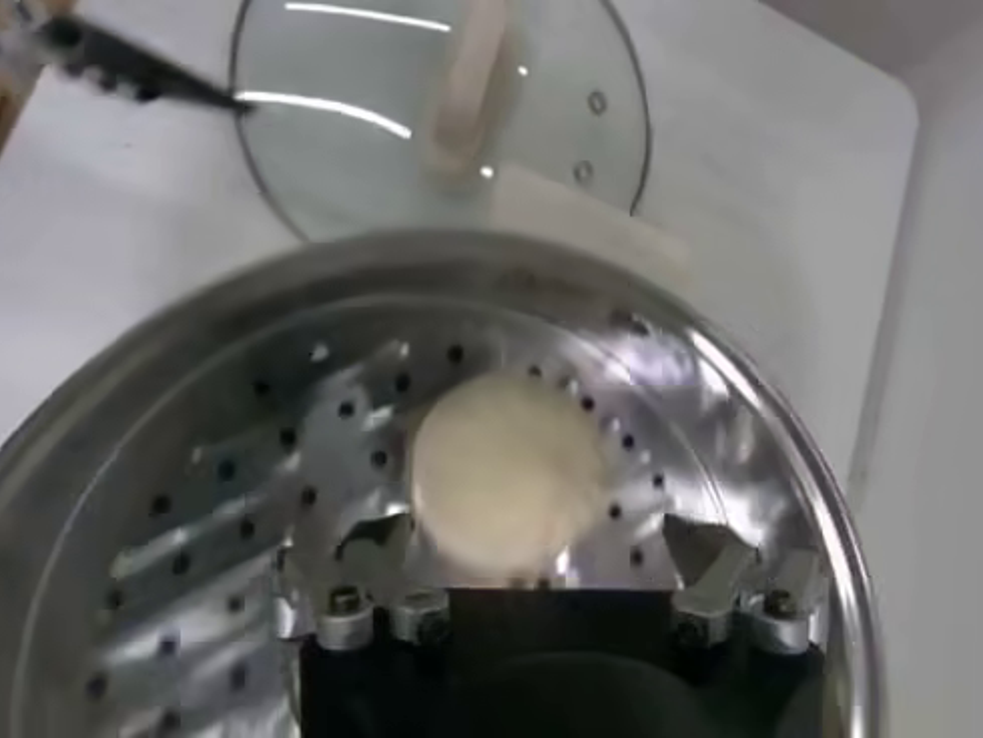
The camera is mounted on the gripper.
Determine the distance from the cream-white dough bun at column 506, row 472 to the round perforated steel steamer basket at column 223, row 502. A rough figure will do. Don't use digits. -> eleven centimetres
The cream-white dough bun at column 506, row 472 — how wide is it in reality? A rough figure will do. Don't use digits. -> eight centimetres
